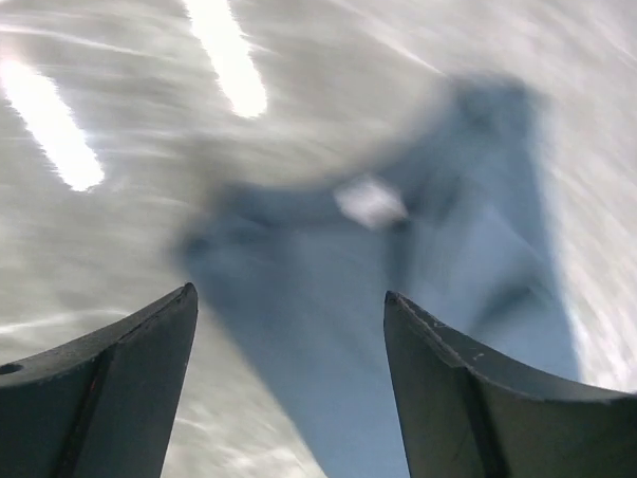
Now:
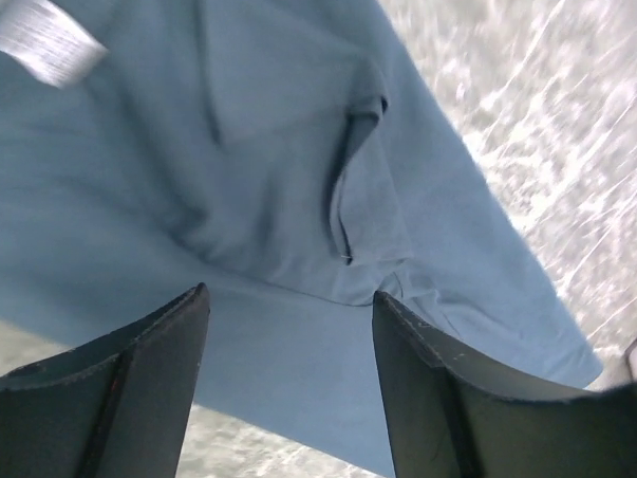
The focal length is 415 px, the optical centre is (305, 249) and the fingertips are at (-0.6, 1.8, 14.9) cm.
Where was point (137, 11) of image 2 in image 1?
[428, 195]
